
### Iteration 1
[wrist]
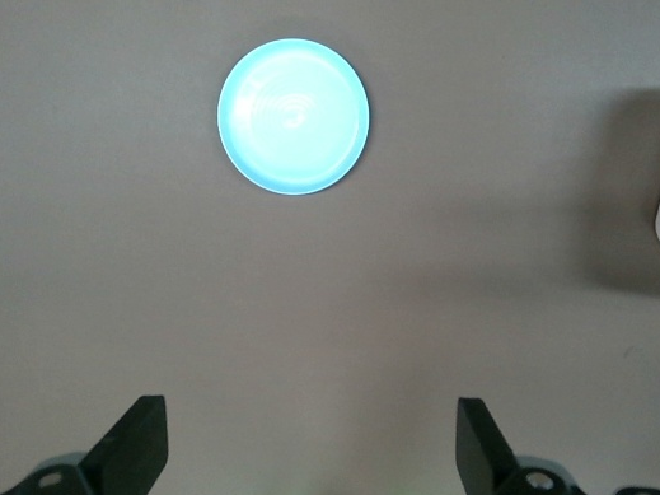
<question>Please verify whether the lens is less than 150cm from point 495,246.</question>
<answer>yes</answer>

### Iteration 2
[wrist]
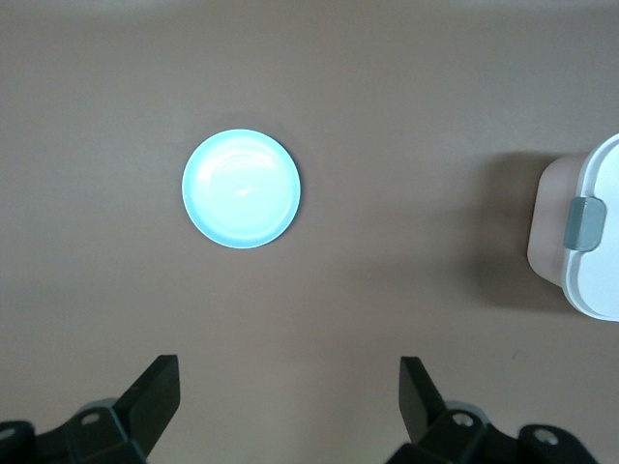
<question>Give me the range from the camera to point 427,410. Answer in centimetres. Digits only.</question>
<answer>11.5</answer>
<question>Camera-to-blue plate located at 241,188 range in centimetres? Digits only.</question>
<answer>59.5</answer>

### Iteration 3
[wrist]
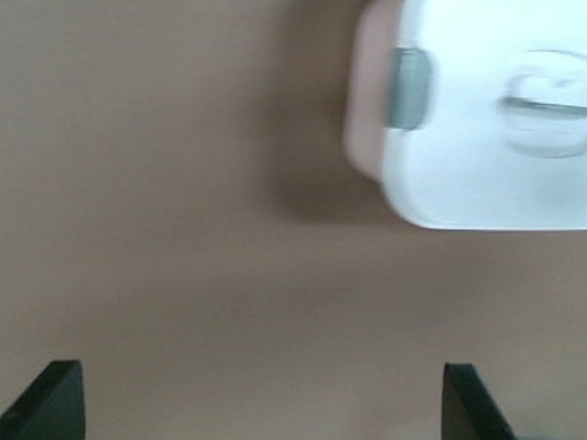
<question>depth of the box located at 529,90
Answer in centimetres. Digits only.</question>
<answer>52.9</answer>
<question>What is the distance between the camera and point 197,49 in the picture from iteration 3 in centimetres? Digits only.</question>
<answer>57.2</answer>
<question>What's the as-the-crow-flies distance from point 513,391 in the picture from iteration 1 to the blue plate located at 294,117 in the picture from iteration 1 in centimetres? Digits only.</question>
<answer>46.9</answer>

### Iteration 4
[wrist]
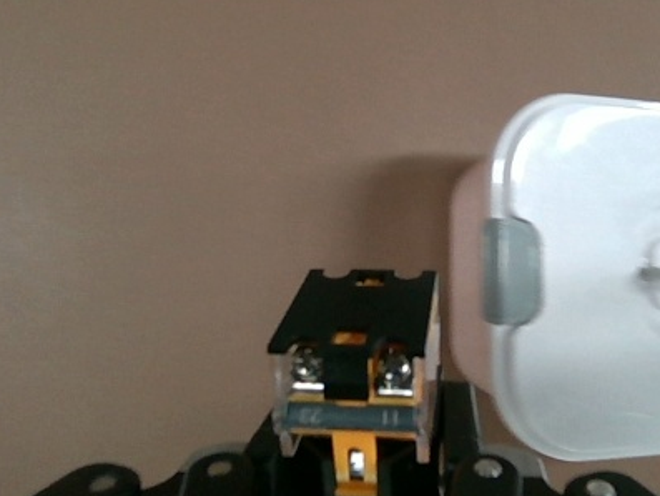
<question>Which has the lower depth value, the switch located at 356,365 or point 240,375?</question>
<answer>switch located at 356,365</answer>

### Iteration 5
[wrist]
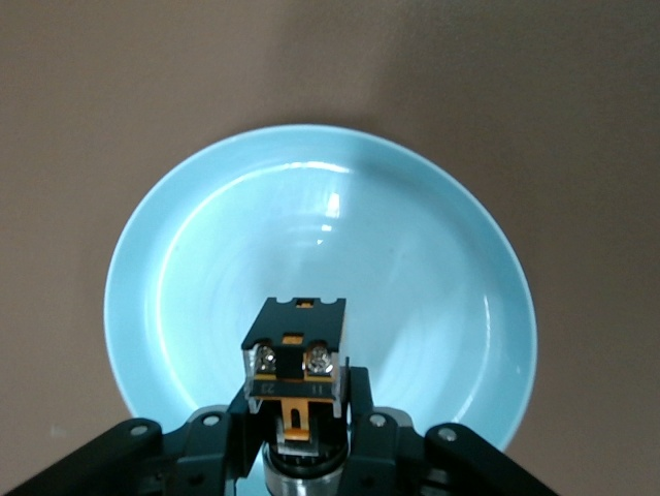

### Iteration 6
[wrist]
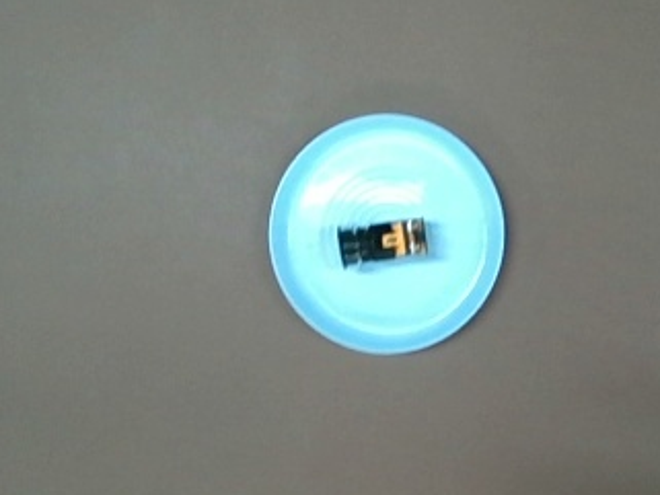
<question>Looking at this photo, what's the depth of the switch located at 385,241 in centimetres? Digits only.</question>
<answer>60.8</answer>
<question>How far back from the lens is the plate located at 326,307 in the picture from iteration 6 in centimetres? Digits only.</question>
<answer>64.8</answer>
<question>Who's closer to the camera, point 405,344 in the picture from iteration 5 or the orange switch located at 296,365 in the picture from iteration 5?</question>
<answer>orange switch located at 296,365 in the picture from iteration 5</answer>
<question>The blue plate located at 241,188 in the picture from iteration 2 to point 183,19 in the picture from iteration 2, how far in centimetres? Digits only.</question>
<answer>27.1</answer>
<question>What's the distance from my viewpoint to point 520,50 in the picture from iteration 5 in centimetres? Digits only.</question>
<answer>15.0</answer>
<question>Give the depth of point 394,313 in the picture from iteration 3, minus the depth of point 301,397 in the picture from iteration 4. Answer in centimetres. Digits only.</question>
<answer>60.9</answer>
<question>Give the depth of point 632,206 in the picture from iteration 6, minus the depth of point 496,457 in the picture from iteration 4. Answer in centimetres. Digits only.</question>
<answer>48.8</answer>
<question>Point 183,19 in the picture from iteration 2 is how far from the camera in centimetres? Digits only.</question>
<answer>56.8</answer>
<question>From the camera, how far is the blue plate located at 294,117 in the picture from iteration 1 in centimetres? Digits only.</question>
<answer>60.7</answer>
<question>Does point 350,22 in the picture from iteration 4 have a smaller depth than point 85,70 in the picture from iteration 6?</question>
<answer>yes</answer>
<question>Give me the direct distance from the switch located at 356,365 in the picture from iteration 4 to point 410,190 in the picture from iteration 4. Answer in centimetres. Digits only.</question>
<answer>43.1</answer>
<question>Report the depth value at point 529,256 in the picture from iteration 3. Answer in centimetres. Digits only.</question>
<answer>78.4</answer>
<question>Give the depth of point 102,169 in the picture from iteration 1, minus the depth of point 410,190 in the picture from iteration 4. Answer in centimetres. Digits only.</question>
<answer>10.9</answer>
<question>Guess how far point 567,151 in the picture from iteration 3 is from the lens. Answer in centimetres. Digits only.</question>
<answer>56.3</answer>
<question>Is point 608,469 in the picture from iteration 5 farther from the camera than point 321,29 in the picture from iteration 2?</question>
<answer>no</answer>
